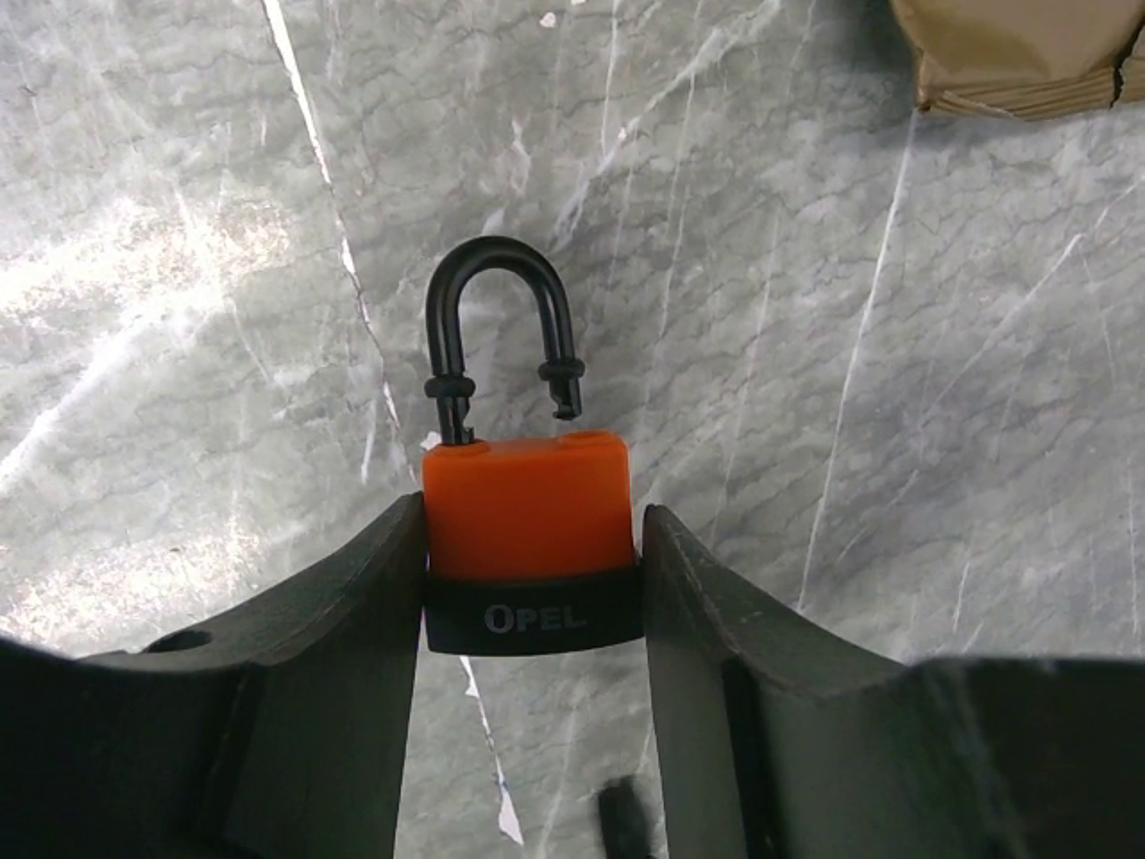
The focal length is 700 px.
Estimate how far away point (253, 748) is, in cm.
6.2
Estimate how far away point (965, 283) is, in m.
0.25
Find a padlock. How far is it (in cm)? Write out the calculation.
Position in the image: (534, 571)
Edge pixels: (434, 447), (624, 442)
Size in the image = √((624 - 434)² + (447 - 442)²) = 190 px
Actual size ≈ 3.8 cm
Depth = focal length × actual size / size in the image = 700 × 3.8 / 190 = 14.0 cm
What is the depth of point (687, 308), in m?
0.22
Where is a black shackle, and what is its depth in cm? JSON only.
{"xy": [491, 251], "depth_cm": 14.2}
